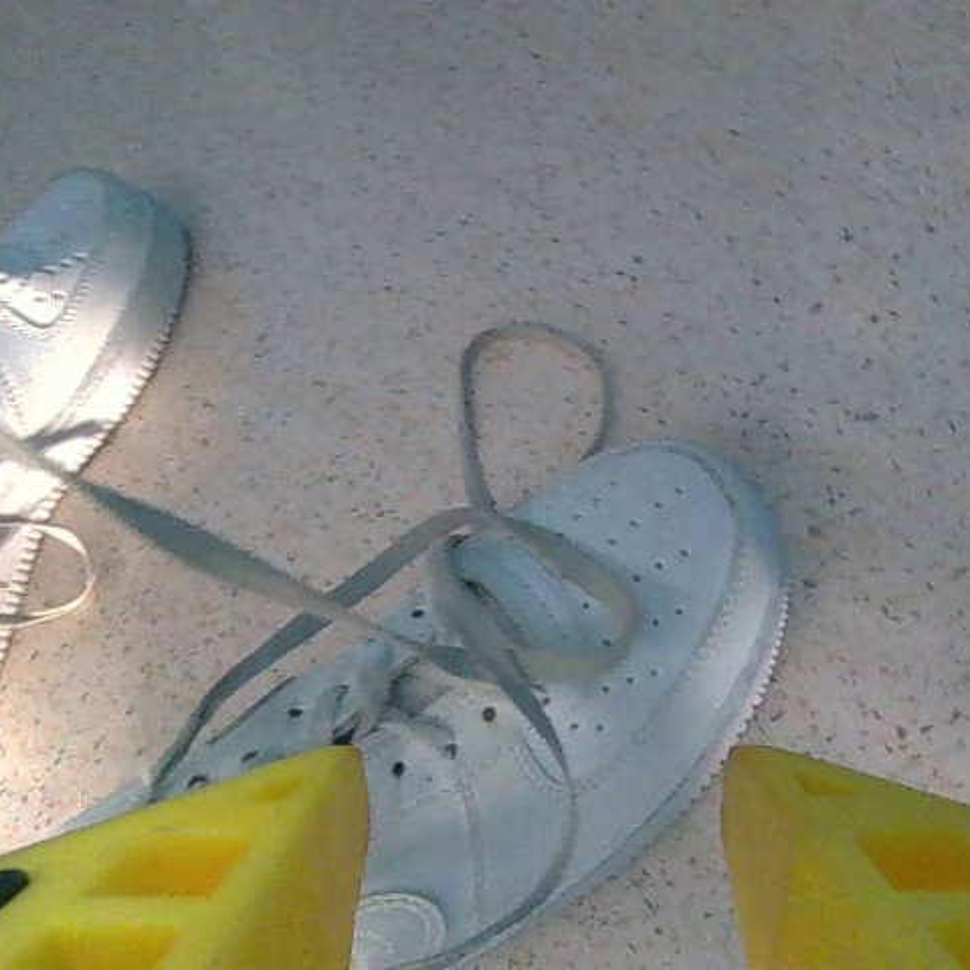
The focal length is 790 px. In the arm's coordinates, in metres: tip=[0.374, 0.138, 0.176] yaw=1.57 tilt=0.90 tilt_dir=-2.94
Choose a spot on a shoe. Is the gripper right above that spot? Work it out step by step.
Shoe: at (47, 334)
Spot straight below the gripper: (661, 812)
Gap right in the image ≈ -0.238 m
Gap up in the image ≈ 0.187 m
Image right, in the arm's axes = (cos(yaw), sin(yaw)) = (cos(1.57), sin(1.57)) = (0.001, 1.000)
Image up, in the arm's axes = (-sin(yaw), cos(yaw)) = (-1.000, 0.001)
Move = gap right · image right + gap up · image up = -0.238 · (0.001, 1.000) + 0.187 · (-1.000, 0.001) = (-0.187, -0.238) m
New position = tip + move = (0.374, 0.138) + (-0.187, -0.238) = (0.187, -0.100) m
Length of the move = √((-0.187)² + (-0.238)²) = 0.303 m
Lined up (within 0.02 m)? 0.303 ≥ 0.02, so no
